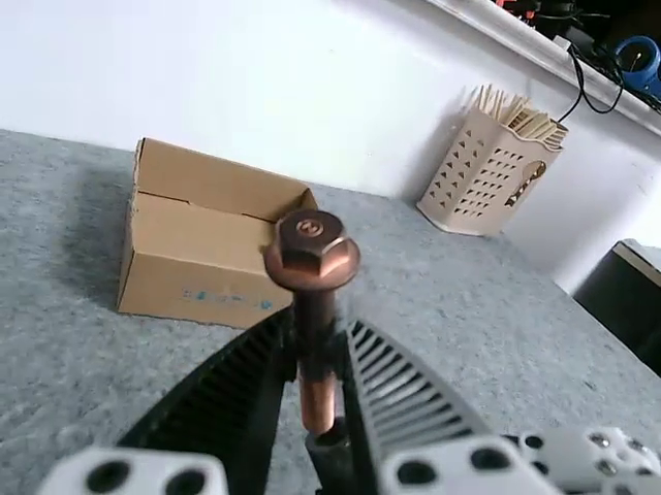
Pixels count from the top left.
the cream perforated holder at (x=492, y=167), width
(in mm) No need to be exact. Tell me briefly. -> The physical width of the cream perforated holder at (x=492, y=167) comes out to 122 mm.
